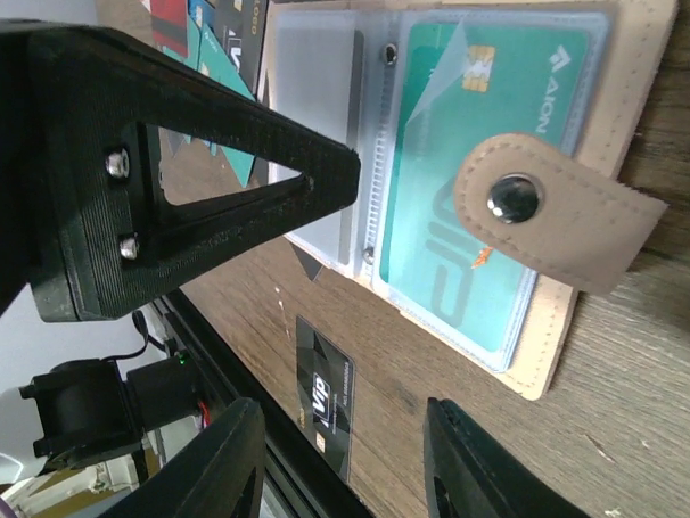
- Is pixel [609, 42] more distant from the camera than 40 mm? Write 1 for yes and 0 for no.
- 1
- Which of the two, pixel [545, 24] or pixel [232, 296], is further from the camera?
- pixel [232, 296]
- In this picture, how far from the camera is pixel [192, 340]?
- 447 mm
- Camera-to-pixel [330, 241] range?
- 184 mm
